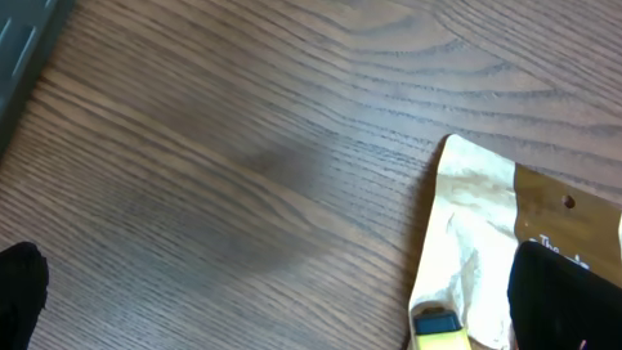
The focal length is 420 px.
Prompt: The gripper should point straight at the yellow highlighter. How far must it move in each in-plane direction?
Response: 8.3 centimeters to the right and 11.7 centimeters down

Prompt: What's the approach-axis offset to the yellow highlighter from the fingertips?
Response: 7.2 centimeters

